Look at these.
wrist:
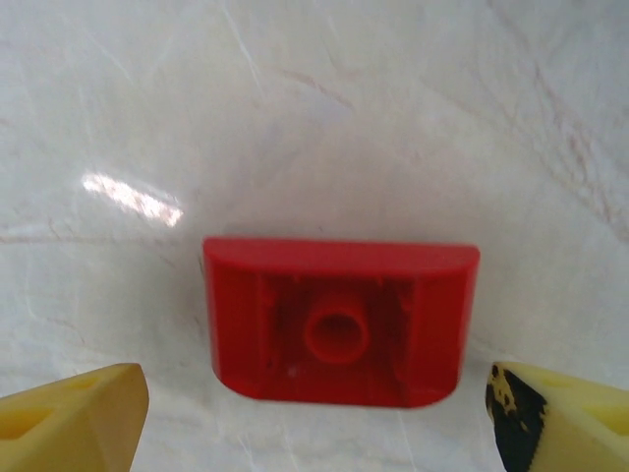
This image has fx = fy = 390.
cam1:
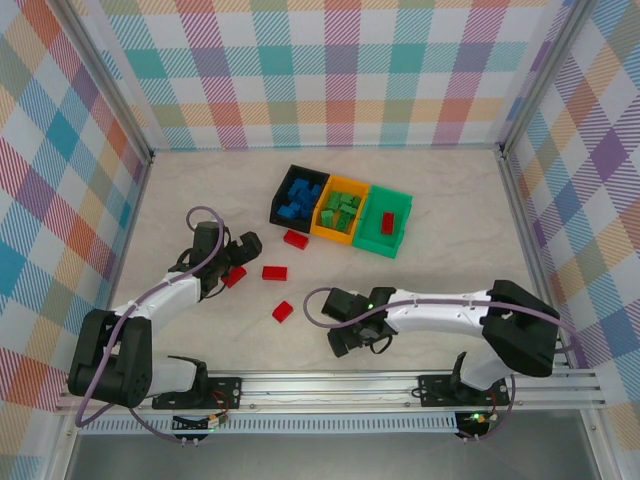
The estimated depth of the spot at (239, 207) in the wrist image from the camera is 9 cm.
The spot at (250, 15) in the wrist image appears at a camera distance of 8 cm.
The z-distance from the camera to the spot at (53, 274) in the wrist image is 10 cm.
